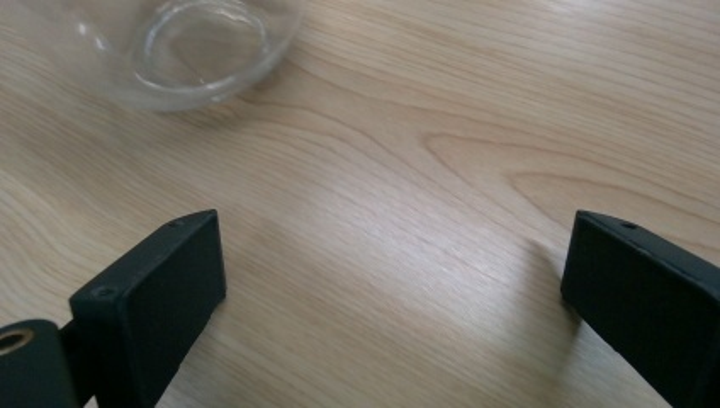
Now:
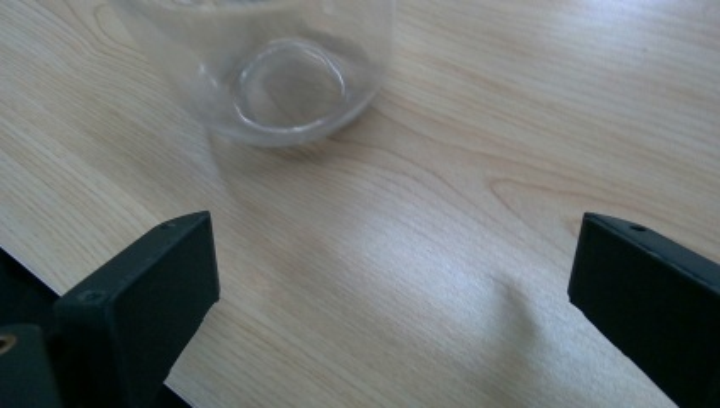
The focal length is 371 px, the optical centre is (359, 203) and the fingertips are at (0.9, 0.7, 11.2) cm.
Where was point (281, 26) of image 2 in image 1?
out of view
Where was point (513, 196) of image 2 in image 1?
[450, 152]
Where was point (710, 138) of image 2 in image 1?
[661, 78]
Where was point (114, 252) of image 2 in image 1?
out of view
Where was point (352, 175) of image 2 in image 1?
[271, 140]
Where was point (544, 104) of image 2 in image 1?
[484, 51]
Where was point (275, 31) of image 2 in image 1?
out of view
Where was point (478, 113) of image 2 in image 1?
[411, 64]
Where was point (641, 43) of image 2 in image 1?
out of view
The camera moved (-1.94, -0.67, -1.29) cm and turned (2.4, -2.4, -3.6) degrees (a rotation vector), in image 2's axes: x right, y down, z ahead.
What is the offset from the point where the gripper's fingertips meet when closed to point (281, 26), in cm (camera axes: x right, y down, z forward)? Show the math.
Match in image 1: out of view, so can't triangulate
Estimated depth: about 15.5 cm
Right of the camera = (x - centre x) * depth / focal length = (281 - 359) * 15.5 / 371 = -3.3 cm
Down from the camera = (y - centre y) * depth / focal length = (26 - 203) * 15.5 / 371 = -7.4 cm
Offset = (right, down, depth) - fingertips = (-3.3, -7.4, 15.5) - (0.9, 0.7, 11.2) = (-4.2, -8.1, 4.3) cm
Between the fingers? no
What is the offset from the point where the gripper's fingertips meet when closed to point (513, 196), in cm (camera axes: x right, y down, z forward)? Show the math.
Match in image 1: (450, 152)
Lens distortion: small
With the camera's turn undone = (450, 152) rotated by (-2.4, 2.4, 3.6) degrees = (469, 174)
Disparity in x = 469 - 513 = -44 px
Pixels from centre = 469 - 359 = 110 px
Depth = (focal length * move right - pixels from centre * move ahead) / disparity = (371 * (-1.94) - 110 * (-1.29)) / (-44) = (-719.74 - (-141.9)) / (-44) = -577.84 / (-44) = 13.1 cm
Right of the camera = (x - centre x) * depth / focal length = (513 - 359) * 13.1 / 371 = 5.4 cm
Down from the camera = (y - centre y) * depth / focal length = (196 - 203) * 13.1 / 371 = -0.2 cm
Offset = (right, down, depth) - fingertips = (5.4, -0.2, 13.1) - (0.9, 0.7, 11.2) = (4.5, -0.9, 1.9) cm
Between the fingers? no
